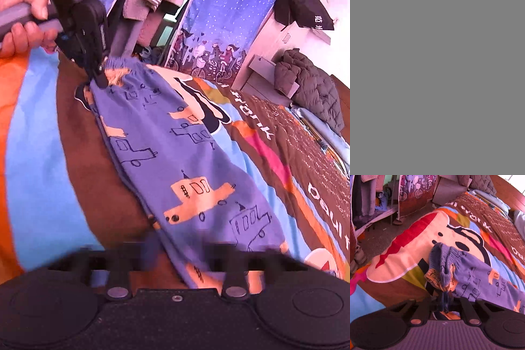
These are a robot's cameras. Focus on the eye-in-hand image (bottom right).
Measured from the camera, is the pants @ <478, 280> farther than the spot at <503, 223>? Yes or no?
No.
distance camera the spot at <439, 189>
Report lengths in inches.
About 46.5 inches.
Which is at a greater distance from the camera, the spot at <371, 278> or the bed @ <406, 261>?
The bed @ <406, 261>.
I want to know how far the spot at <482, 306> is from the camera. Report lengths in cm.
About 7.2 centimetres.
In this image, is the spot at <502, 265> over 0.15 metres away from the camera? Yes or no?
Yes.
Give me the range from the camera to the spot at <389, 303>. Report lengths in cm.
About 12.3 centimetres.
